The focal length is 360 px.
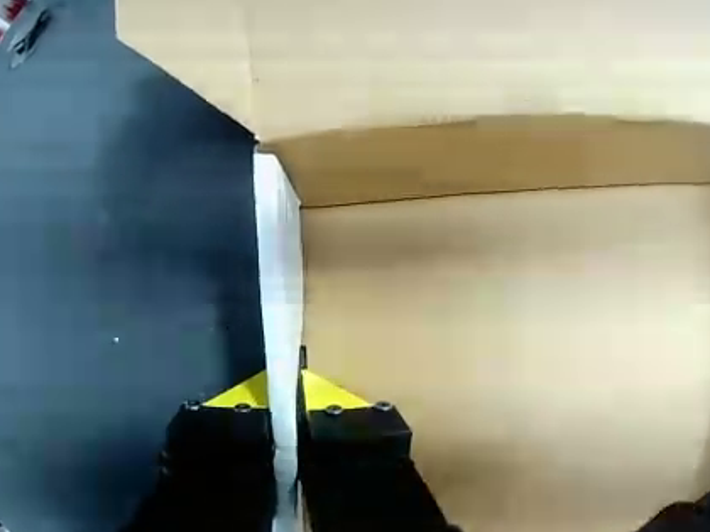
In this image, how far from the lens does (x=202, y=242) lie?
12.0 centimetres

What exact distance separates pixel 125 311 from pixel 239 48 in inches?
4.29

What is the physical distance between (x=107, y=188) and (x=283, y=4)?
12.3 cm

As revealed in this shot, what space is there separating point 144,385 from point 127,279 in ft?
0.14

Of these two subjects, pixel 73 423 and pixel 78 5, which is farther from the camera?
pixel 78 5

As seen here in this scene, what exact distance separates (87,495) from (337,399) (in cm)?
14.2

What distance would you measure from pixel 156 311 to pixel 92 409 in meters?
0.06

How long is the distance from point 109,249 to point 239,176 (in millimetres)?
69

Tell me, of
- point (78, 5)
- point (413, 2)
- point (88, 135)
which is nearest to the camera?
point (413, 2)

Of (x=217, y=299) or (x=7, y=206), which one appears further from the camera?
(x=7, y=206)

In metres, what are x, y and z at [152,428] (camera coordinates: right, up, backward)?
(-0.074, -0.064, -0.110)

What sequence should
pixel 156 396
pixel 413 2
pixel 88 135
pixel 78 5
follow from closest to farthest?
pixel 413 2, pixel 156 396, pixel 88 135, pixel 78 5

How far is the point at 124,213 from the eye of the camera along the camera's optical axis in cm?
12.9

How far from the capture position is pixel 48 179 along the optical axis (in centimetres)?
14.6

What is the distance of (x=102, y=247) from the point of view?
12.8 cm

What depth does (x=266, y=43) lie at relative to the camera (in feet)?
0.23

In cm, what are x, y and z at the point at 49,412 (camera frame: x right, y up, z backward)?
(-14.8, -8.0, -11.9)

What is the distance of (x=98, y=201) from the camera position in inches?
5.26

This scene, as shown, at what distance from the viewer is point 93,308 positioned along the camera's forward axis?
12.4 centimetres

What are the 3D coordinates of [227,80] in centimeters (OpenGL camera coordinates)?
(-3.0, 4.5, -7.4)

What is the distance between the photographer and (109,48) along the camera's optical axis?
6.26 inches

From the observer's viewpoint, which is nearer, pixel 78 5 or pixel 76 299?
pixel 76 299

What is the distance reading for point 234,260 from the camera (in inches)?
4.60
